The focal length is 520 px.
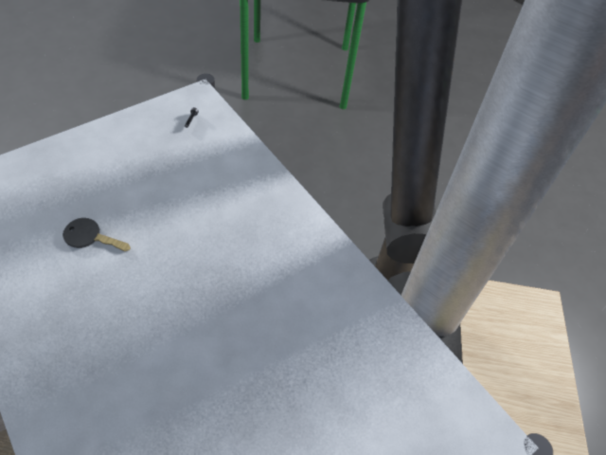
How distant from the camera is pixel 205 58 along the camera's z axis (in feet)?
6.982

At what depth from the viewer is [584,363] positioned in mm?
1446

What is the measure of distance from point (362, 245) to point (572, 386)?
94.1cm

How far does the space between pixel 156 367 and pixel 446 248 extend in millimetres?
245

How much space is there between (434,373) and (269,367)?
109 mm

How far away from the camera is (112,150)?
0.444m

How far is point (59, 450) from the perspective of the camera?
29.8cm

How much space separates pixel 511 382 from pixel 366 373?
0.445 m

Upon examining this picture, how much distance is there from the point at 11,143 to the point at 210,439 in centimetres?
179.4

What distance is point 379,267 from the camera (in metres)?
0.705

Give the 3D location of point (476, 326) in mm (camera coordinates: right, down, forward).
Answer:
(246, 141, 750)

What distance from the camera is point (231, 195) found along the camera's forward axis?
1.391 feet

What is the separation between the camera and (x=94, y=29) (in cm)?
219.2

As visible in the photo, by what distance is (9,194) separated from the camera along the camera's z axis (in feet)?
1.334

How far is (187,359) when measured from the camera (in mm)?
338

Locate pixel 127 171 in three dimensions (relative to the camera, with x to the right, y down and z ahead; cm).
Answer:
(-14.9, -4.8, 43.1)

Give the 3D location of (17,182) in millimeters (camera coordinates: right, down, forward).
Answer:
(-235, -37, 415)
